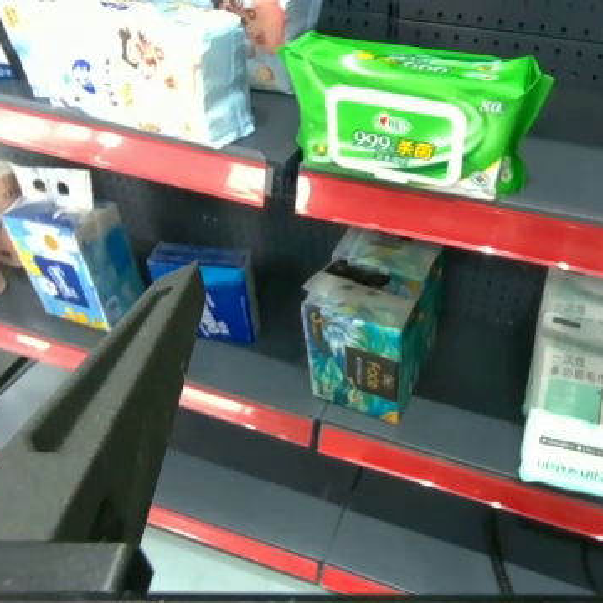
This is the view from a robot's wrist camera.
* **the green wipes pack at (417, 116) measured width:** 11 centimetres.
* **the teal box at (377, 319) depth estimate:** 64 centimetres.
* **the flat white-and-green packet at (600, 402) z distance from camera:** 70 centimetres.
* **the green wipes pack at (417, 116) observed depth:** 42 centimetres.
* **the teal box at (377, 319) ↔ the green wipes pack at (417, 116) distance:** 27 centimetres.
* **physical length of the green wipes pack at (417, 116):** 19 centimetres.
